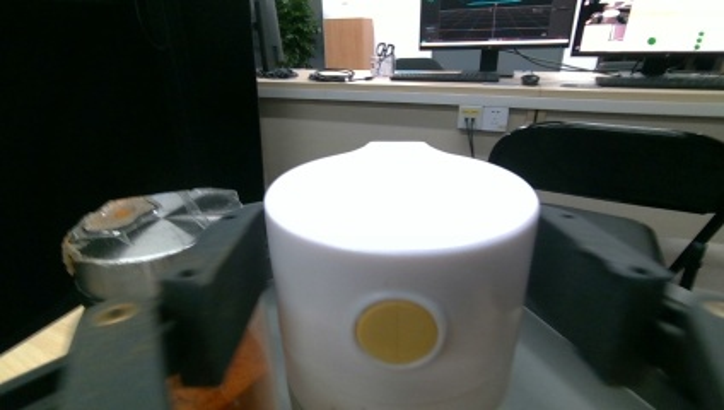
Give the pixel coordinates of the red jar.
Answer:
(145, 234)

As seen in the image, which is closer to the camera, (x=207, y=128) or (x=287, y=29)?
(x=207, y=128)

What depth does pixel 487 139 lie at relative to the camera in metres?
1.397

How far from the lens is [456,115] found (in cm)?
140.4

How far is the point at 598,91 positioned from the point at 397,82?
0.707 meters

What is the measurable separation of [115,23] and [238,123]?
511mm

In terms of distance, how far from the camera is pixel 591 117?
124.3 centimetres

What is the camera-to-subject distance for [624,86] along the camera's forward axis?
49.62 inches

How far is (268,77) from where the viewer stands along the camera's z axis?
67.23 inches

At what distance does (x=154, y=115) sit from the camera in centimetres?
143.3

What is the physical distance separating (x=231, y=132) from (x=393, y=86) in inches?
25.78

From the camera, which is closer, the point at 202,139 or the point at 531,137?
the point at 531,137

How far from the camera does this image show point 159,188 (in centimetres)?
152.6

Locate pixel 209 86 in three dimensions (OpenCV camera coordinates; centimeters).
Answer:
(-56.5, -44.0, 137.4)

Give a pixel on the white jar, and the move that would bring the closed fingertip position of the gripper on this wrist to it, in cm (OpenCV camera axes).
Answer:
[402, 282], offset (-0.2, 0.7, -4.8)

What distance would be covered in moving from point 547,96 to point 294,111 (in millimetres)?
1006

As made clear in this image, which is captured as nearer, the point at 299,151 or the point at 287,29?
the point at 299,151

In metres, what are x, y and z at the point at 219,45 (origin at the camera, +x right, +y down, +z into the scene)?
(-0.502, -0.565, 1.309)

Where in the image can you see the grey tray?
(554, 376)

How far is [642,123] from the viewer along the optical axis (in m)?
1.199
